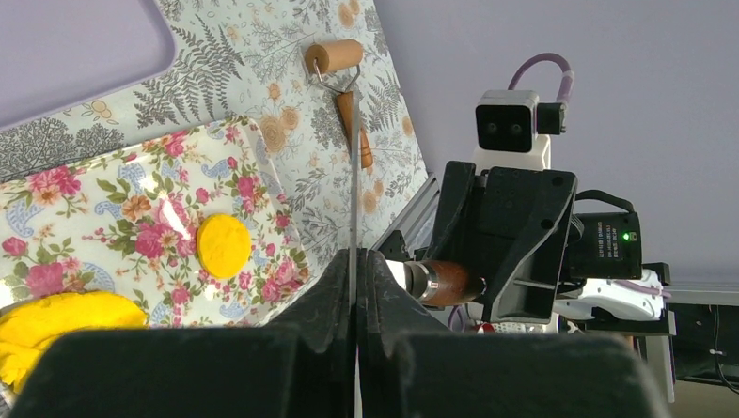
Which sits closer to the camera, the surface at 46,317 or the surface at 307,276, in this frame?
Comparing the surface at 46,317 with the surface at 307,276, the nearer to the camera is the surface at 46,317.

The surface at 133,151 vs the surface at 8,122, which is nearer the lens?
The surface at 133,151 and the surface at 8,122 differ in depth, and the closer of them is the surface at 8,122.

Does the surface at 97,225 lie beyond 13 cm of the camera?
Yes

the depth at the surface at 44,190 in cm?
The surface at 44,190 lies at roughly 29.6 cm from the camera.

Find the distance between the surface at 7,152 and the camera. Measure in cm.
The depth of the surface at 7,152 is 28.2 cm.

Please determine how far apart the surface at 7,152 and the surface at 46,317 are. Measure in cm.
From the surface at 7,152 to the surface at 46,317 it is 12.0 cm.

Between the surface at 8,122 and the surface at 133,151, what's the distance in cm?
Measured in 3D, the distance from the surface at 8,122 to the surface at 133,151 is 8.1 cm.

